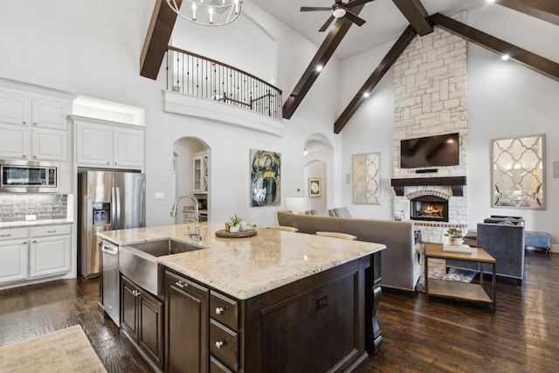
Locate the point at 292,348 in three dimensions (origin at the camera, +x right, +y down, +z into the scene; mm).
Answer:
(68, 867, 1453)

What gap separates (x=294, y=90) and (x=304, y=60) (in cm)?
161

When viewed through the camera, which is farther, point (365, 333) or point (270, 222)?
point (270, 222)

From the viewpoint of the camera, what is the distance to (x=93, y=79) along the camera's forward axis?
4.34m

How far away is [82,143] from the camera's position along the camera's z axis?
4.13 meters

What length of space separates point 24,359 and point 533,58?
28.2 feet

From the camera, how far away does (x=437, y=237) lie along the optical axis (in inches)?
277

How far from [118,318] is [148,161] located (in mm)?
3139

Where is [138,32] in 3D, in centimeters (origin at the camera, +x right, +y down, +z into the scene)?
(-249, -271, 477)

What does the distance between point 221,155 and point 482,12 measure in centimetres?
714

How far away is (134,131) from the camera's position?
4.71 meters

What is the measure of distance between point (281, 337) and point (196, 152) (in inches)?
287

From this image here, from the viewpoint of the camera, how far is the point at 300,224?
4535 mm

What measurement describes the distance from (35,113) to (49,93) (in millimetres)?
352

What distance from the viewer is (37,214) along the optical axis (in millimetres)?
4109

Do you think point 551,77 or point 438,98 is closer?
point 551,77

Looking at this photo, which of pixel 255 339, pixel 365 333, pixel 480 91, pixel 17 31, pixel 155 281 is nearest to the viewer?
pixel 255 339

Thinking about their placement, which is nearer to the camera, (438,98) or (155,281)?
(155,281)

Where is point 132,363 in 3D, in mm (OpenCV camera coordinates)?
(-1139, 1373, 2096)

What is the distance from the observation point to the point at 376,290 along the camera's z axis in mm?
2152

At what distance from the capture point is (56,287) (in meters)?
3.71

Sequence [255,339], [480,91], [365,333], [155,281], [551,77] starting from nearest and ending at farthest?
[255,339]
[155,281]
[365,333]
[551,77]
[480,91]

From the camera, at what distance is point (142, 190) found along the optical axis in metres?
4.69
